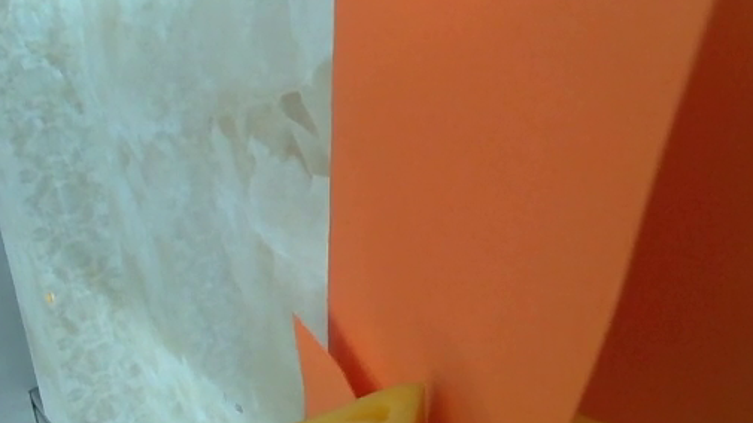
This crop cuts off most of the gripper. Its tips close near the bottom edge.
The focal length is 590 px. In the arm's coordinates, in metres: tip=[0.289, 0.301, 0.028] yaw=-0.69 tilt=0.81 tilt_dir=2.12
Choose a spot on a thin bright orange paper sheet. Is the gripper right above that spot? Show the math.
Thin bright orange paper sheet: at (525, 55)
Spot straight below the gripper: (520, 367)
Gap right in the picture ≈ 0.001 m
Gap up in the picture ≈ 0.055 m
Picture right, in the arm's axes = (cos(yaw), sin(yaw)) = (cos(-0.69), sin(-0.69)) = (0.771, -0.637)
Picture up, in the arm's axes = (-sin(yaw), cos(yaw)) = (0.637, 0.771)
Move = gap right × picture right + gap up × picture up = 0.001 × (0.771, -0.637) + 0.055 × (0.637, 0.771) = (0.036, 0.042) m
New position = tip + move = (0.289, 0.301) + (0.036, 0.042) = (0.325, 0.343) m
Distance to move = √(0.036² + 0.042²) = 0.055 m
Lined up (within 0.02 m)? 0.055 ≥ 0.02, so no
